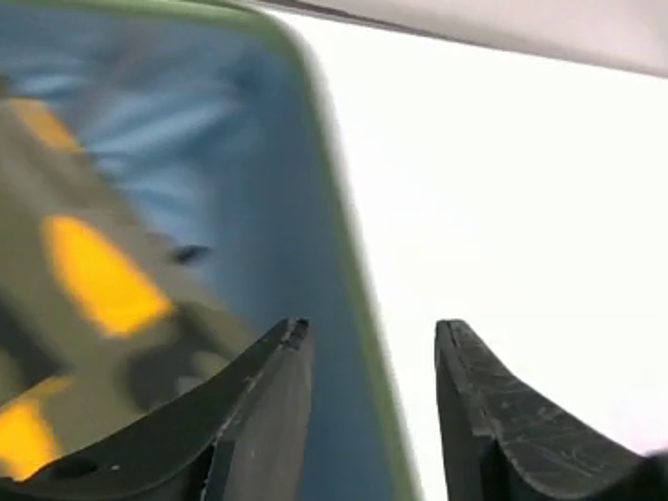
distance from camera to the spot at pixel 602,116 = 77 centimetres.
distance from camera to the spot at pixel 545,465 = 7 centimetres.
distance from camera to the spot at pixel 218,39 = 45 centimetres.
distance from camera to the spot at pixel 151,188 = 49 centimetres.
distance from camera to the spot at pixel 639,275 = 69 centimetres.
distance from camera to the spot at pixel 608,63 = 81 centimetres.
